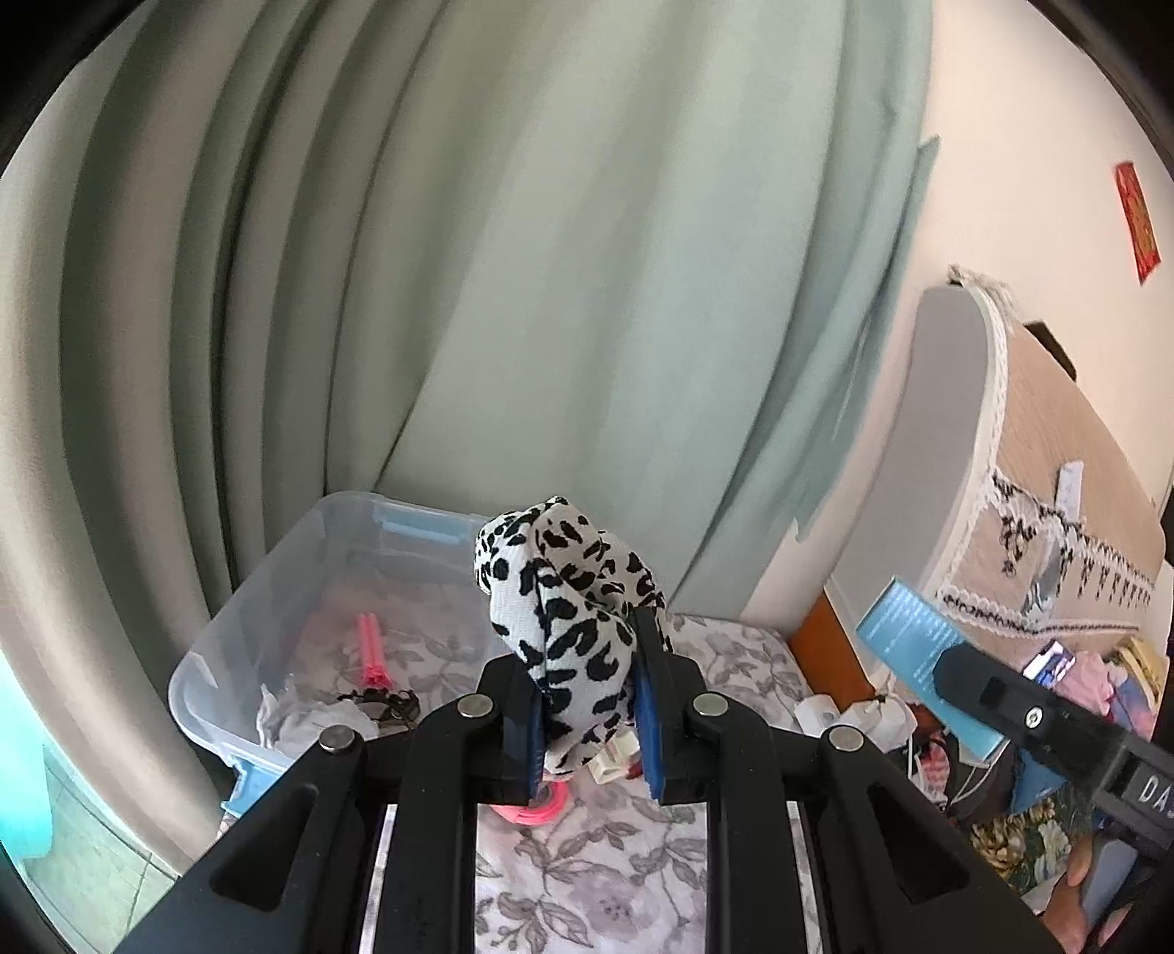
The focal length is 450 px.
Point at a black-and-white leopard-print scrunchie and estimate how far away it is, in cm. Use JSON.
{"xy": [552, 607], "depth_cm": 8.8}
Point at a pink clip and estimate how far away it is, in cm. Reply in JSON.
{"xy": [376, 677], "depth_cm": 39.2}
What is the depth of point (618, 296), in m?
0.393
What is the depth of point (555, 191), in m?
0.312
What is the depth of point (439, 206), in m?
0.345
